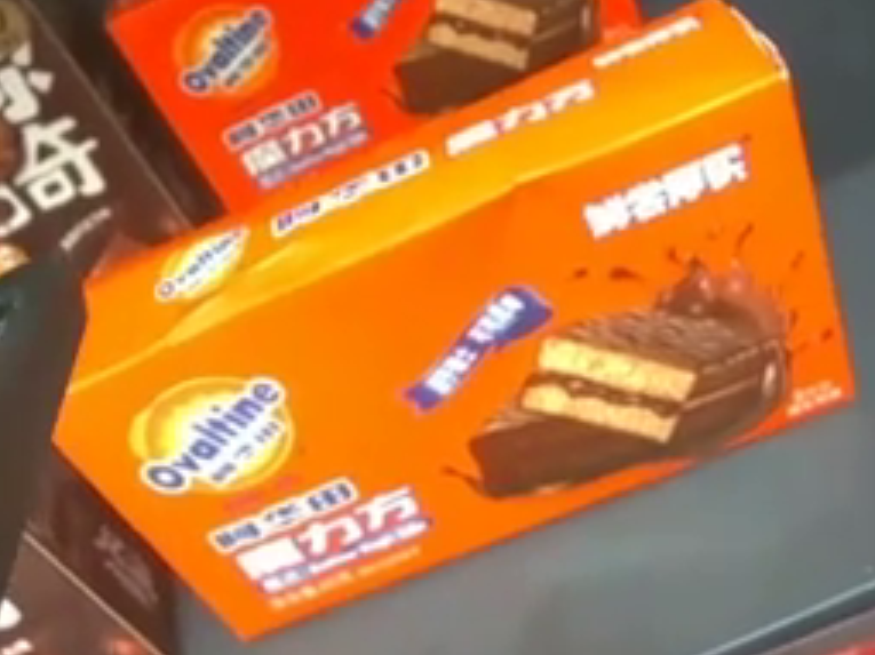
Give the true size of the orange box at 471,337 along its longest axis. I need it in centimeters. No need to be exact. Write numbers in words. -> Seventeen centimetres
